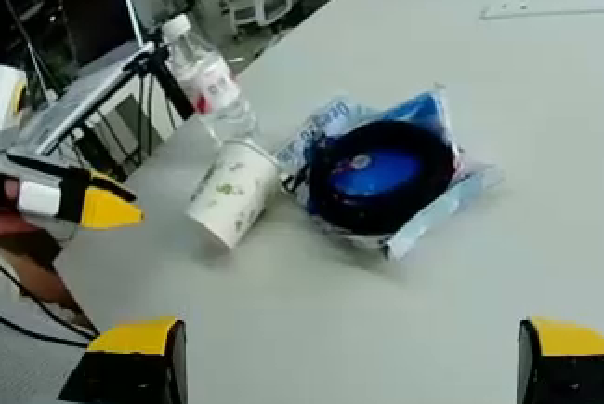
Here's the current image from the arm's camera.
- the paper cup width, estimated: 5.5 cm.
